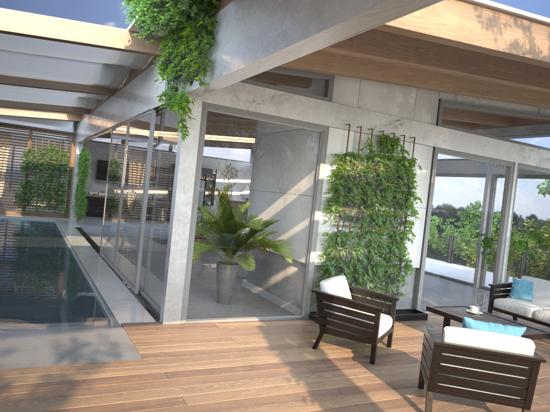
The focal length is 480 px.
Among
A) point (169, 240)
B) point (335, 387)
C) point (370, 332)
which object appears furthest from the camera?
point (169, 240)

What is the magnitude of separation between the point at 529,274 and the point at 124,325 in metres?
7.27

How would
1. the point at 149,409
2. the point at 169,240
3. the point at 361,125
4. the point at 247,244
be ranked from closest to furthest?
1. the point at 149,409
2. the point at 169,240
3. the point at 247,244
4. the point at 361,125

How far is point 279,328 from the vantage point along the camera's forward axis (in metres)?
5.94

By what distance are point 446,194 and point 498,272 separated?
191cm

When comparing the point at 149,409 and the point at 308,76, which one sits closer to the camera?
the point at 149,409

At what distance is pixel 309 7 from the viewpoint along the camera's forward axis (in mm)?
3154

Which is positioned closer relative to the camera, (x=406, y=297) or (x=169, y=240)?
(x=169, y=240)

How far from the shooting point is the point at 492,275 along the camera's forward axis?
833 centimetres

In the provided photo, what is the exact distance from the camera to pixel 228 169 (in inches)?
232

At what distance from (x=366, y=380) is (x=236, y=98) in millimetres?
3495

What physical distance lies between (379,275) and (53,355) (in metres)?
4.34

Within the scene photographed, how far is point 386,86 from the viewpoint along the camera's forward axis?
691 cm

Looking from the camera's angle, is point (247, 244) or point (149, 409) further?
point (247, 244)

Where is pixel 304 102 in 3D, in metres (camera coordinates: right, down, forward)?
(0.38, -1.36, 6.25)

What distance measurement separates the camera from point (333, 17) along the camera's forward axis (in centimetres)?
289

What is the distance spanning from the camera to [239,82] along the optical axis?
19.0ft

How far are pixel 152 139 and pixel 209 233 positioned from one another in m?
1.98

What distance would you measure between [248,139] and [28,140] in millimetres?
13699

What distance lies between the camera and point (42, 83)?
9689mm

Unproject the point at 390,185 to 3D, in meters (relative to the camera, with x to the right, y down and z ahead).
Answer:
(1.65, -0.29, 6.79)

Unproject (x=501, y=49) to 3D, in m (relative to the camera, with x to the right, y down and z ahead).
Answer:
(2.23, -1.54, 4.67)

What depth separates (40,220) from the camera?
1611cm
